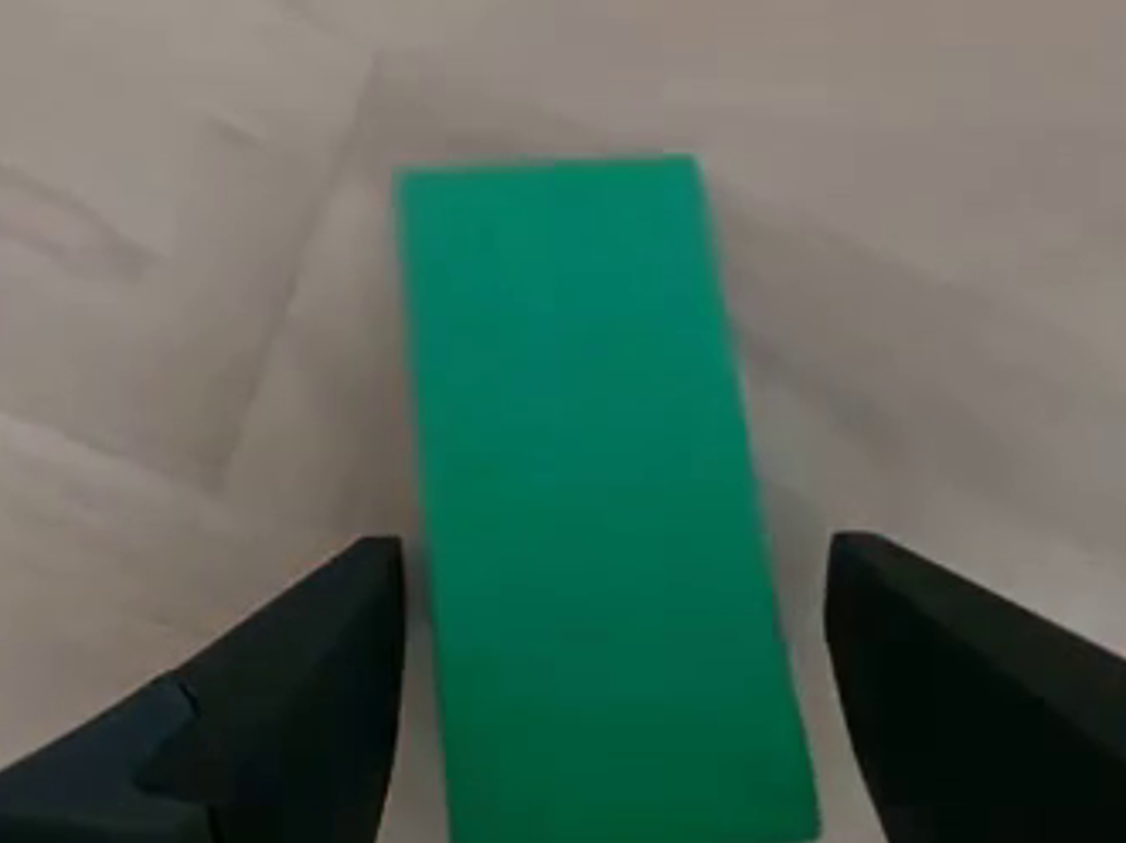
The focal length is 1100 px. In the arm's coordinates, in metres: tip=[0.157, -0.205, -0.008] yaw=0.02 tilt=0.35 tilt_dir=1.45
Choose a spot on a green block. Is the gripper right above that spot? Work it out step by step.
Green block: pixel (597, 501)
Where the gripper would land: (606, 579)
Error right in the picture: about -0.003 m
Error up in the picture: about 0.009 m
Picture right, in the arm's axes = (cos(yaw), sin(yaw)) = (cos(0.02), sin(0.02)) = (1.000, 0.020)
Picture up, in the arm's axes = (-sin(yaw), cos(yaw)) = (-0.020, 1.000)
Move = error right * picture right + error up * picture up = -0.003 * (1.000, 0.020) + 0.009 * (-0.020, 1.000) = (-0.003, 0.009) m
New position = tip + move = (0.157, -0.205) + (-0.003, 0.009) = (0.154, -0.196) m
Distance to move = sqrt((-0.003)^2 + 0.009^2) = 0.009 m
Lined up (within 0.02 m)? 0.009 < 0.02, so yes
